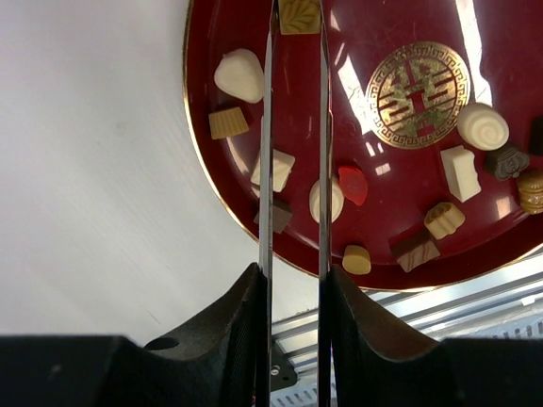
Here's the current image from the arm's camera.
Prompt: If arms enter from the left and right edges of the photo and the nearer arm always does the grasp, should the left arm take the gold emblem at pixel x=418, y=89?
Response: no

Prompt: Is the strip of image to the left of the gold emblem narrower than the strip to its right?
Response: no

